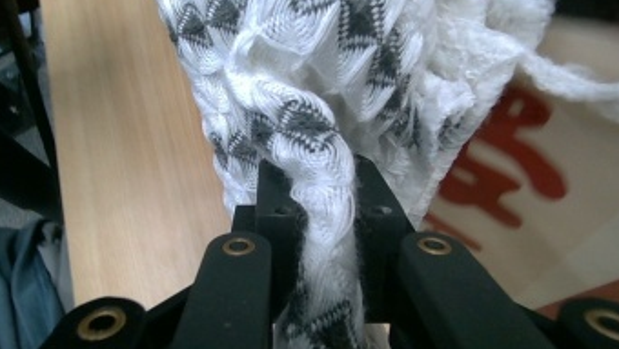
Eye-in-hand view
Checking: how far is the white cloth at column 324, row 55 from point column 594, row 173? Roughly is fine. approximately 0.18 meters
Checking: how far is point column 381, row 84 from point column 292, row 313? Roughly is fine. approximately 0.05 meters
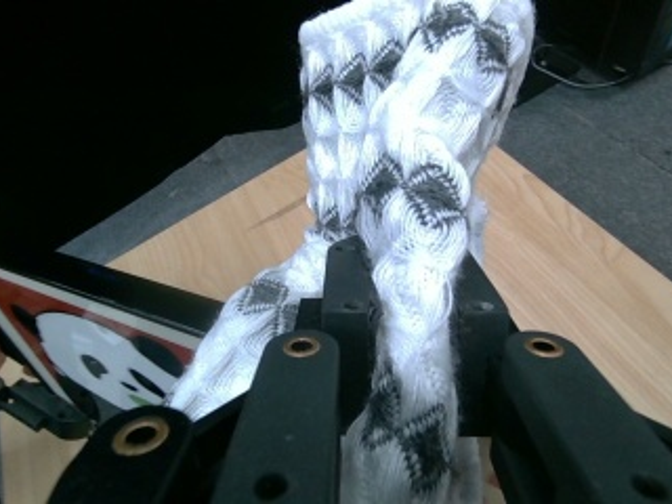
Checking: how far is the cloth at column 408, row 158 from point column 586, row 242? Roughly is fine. approximately 0.40 meters
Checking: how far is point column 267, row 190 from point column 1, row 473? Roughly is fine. approximately 0.39 meters
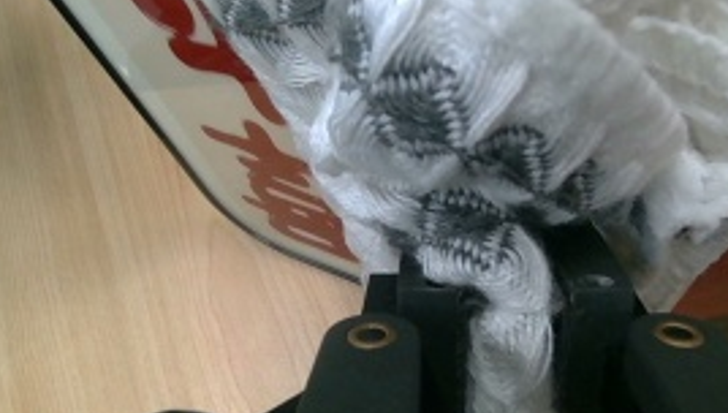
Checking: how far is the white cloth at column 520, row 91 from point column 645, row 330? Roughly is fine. approximately 0.03 meters
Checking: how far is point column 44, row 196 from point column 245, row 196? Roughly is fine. approximately 0.14 meters
